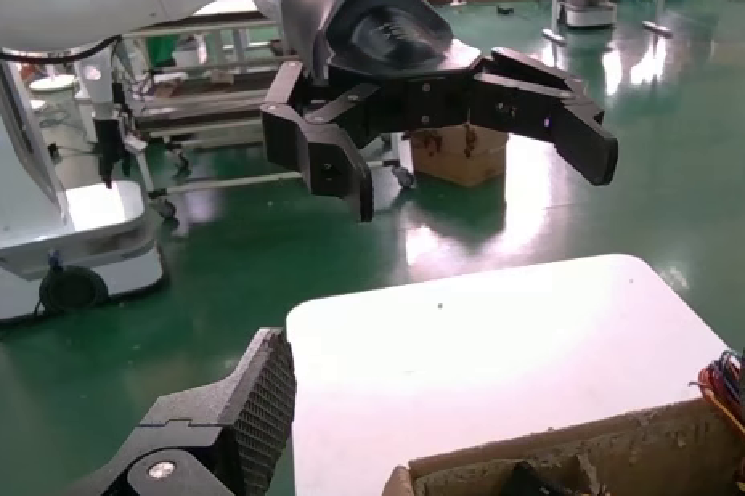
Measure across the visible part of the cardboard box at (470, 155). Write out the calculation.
Real size ≈ 44.7 cm
Opposite edges: (411, 150), (504, 158)
Size in pixels = √((504 - 411)² + (158 - 150)²) = 93 px
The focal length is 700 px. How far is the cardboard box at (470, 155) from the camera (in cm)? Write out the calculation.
Distance = focal length · real size / size in pixels = 700 · 44.7 / 93 = 336.5 cm
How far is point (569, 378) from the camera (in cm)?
90.6
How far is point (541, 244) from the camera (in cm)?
273.2
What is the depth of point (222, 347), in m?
2.26
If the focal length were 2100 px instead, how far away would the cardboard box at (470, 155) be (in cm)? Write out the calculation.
Distance = focal length · real size / size in pixels = 2100 · 44.7 / 93 = 1009.4 cm
